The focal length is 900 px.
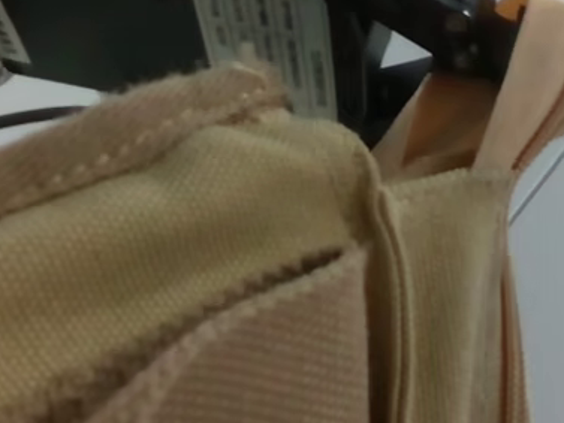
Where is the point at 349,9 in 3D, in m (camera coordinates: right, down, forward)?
(0.012, -0.037, 0.168)

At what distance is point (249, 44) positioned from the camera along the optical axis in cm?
18.4

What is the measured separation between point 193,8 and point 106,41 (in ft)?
0.097

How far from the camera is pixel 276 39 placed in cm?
18.0

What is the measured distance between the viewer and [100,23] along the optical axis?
0.651ft

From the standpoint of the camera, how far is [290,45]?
17.9 cm

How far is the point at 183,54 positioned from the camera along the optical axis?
0.195 metres

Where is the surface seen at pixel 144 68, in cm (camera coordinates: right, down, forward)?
(-3.1, -3.2, 20.5)

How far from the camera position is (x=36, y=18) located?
20.6 centimetres

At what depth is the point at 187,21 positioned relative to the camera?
0.186m

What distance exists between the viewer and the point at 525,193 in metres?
0.568

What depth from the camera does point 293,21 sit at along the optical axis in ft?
0.571

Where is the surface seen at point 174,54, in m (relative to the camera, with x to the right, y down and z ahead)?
(-0.023, -0.034, 0.196)
